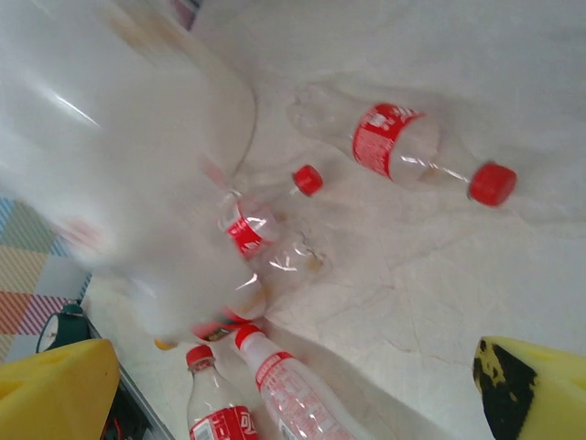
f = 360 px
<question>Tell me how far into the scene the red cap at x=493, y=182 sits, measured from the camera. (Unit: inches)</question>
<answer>9.7 in</answer>
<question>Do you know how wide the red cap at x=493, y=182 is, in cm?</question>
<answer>2.7 cm</answer>
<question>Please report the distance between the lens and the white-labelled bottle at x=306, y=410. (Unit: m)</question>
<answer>0.282 m</answer>
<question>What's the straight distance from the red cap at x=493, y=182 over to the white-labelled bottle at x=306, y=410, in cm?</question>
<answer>21.9 cm</answer>
